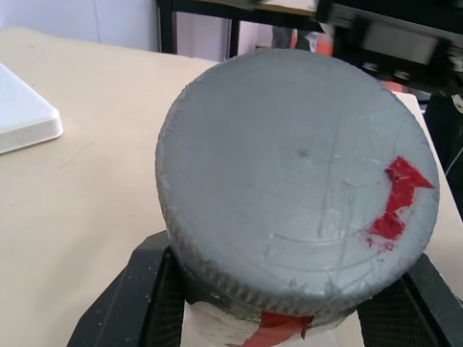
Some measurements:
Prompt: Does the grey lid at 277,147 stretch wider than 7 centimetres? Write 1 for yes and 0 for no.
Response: 0

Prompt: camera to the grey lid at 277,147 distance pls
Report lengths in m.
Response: 0.065 metres.

